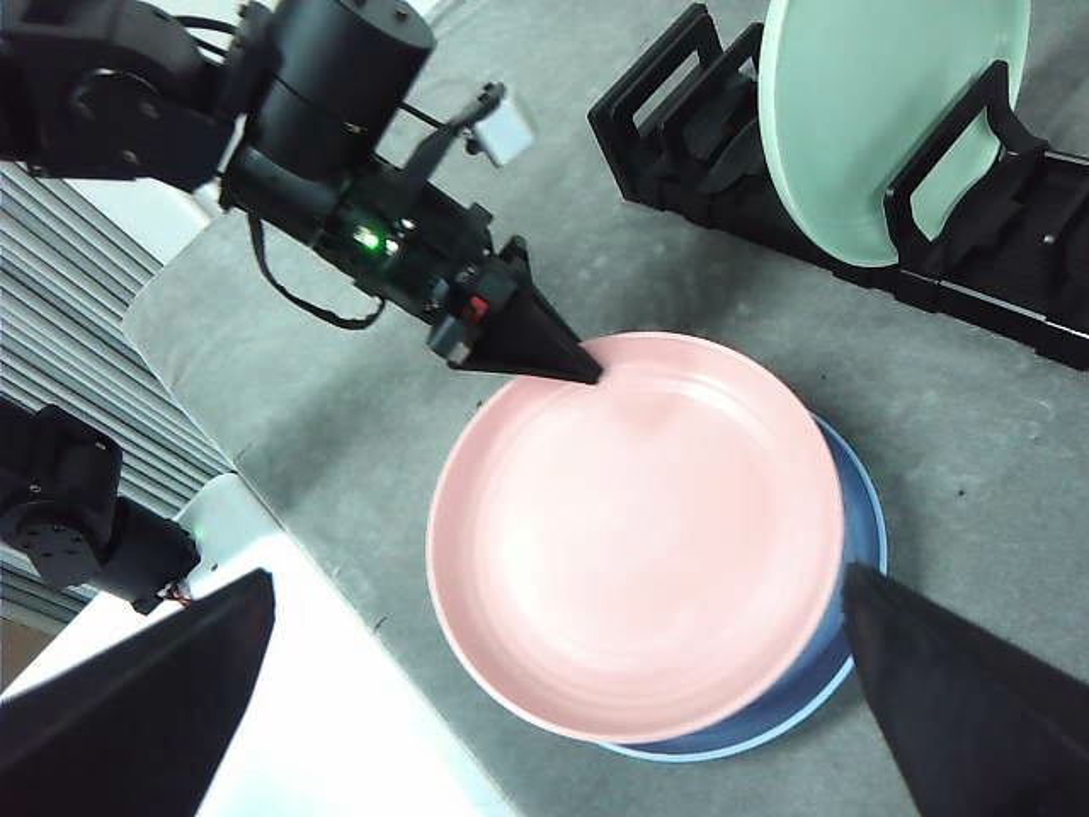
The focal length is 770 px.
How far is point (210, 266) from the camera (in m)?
0.788
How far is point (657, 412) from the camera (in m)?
0.406
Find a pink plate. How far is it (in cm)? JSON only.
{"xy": [638, 528], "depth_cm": 38.4}
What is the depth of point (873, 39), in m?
0.385
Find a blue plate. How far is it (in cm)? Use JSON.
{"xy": [860, 509], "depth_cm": 36.8}
